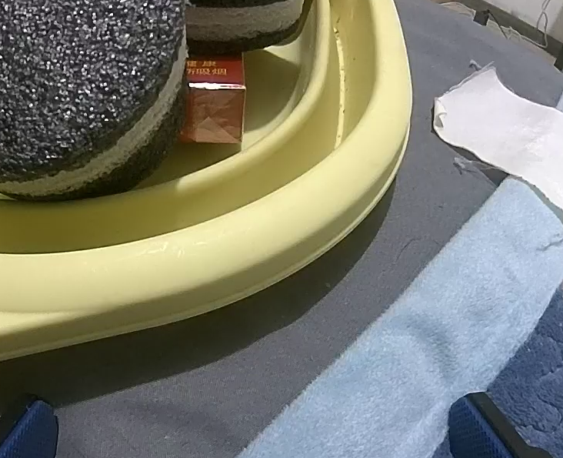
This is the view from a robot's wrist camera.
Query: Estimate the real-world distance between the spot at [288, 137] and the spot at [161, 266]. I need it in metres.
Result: 0.055 m
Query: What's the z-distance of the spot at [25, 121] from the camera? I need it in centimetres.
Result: 8.0 cm
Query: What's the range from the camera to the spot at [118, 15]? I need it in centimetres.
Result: 8.4 cm
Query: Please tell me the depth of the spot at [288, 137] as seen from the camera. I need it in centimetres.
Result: 12.6 cm
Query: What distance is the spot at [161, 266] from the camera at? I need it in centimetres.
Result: 8.8 cm
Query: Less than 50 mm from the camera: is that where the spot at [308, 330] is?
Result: No
